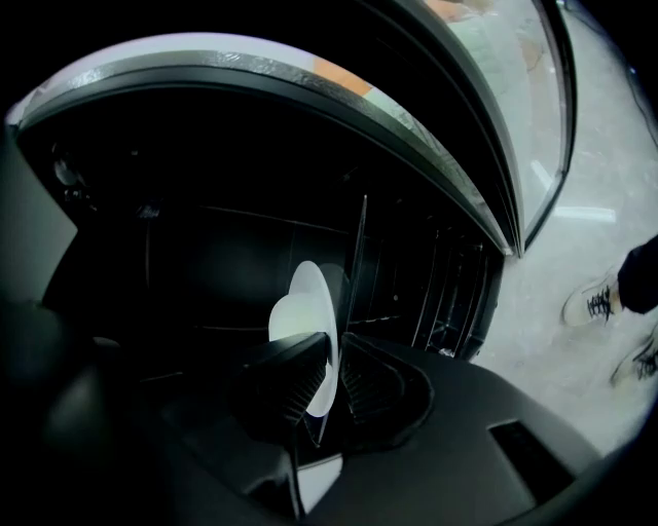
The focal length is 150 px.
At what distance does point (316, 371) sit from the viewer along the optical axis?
8.7 cm

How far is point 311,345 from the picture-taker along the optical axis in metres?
0.08

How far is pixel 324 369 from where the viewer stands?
97 millimetres

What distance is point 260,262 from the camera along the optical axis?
0.28m

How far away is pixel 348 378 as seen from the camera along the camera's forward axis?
3.36 inches

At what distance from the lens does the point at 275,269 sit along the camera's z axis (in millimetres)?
298

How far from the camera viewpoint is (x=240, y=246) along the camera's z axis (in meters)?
0.27
